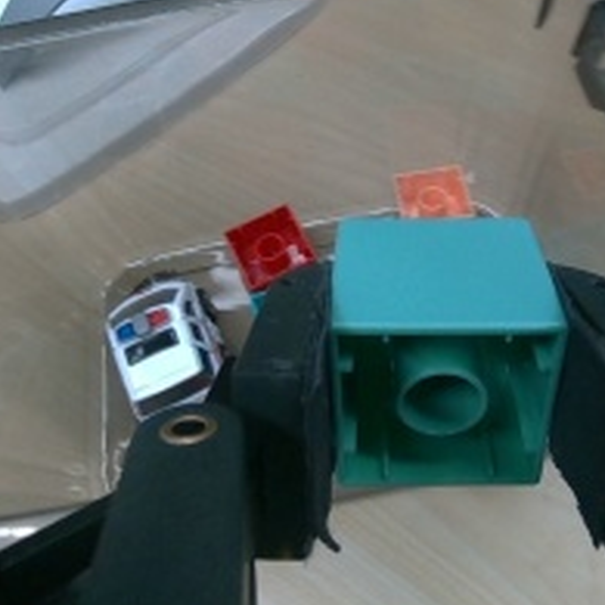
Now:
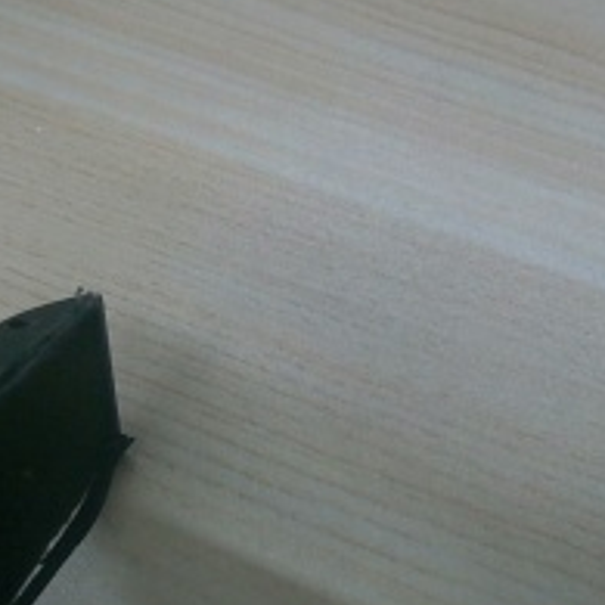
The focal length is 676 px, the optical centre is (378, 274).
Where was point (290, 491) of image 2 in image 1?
out of view
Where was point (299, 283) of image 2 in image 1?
out of view
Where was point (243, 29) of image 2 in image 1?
out of view
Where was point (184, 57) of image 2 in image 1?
out of view
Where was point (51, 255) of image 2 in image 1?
out of view
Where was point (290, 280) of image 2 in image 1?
out of view
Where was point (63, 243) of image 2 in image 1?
out of view
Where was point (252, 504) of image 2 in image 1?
out of view
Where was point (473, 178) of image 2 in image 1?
out of view
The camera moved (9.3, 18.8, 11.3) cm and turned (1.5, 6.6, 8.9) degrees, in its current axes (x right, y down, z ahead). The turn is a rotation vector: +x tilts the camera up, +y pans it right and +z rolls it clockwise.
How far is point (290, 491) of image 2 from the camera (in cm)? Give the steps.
Same point in image 1: out of view, so can't triangulate
Depth ≈ 9.3 cm
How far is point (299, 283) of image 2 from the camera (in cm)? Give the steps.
Same point in image 1: out of view, so can't triangulate
Depth ≈ 10.8 cm
